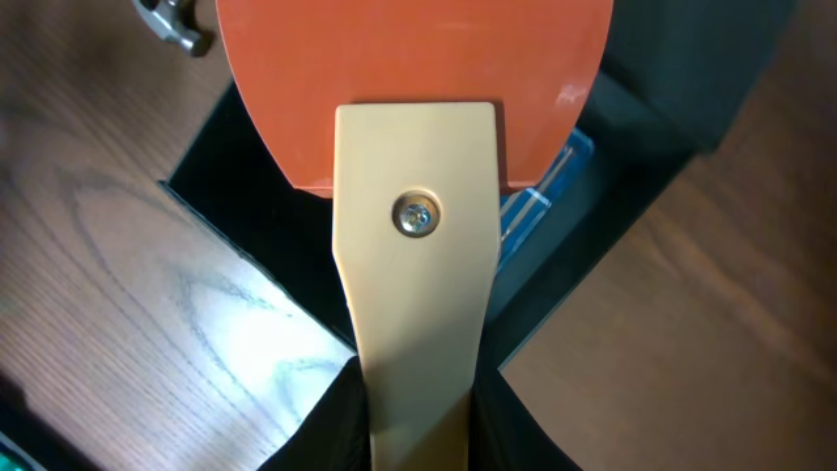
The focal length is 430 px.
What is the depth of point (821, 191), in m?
0.263
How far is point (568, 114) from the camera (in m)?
0.079
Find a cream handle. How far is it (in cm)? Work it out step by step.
Pixel: (416, 148)
Edges: (344, 286), (491, 286)
Size in the image = 491 - 344 = 147 px
True size ≈ 2.6 cm
Distance = focal length · true size / size in the image = 430 · 2.6 / 147 = 7.6 cm
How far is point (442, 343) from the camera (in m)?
0.077
